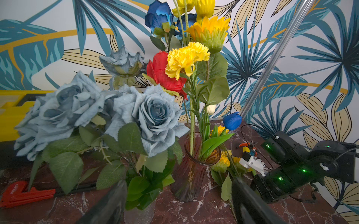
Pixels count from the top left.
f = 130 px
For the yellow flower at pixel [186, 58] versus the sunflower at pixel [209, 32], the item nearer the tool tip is the yellow flower.
